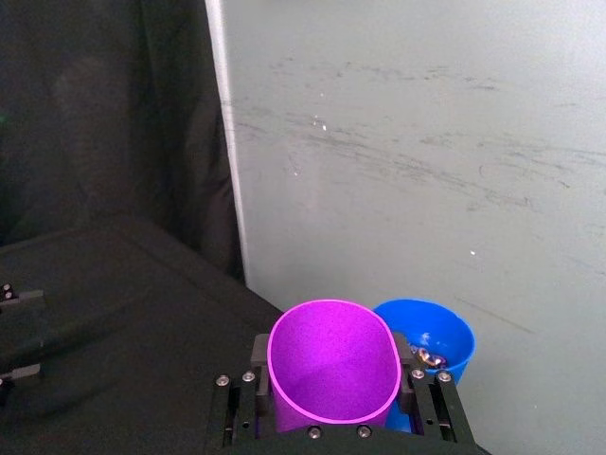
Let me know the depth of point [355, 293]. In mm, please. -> 794
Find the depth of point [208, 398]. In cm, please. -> 38.6
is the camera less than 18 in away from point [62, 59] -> No
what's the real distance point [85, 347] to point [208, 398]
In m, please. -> 0.180
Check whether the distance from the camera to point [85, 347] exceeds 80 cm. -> No
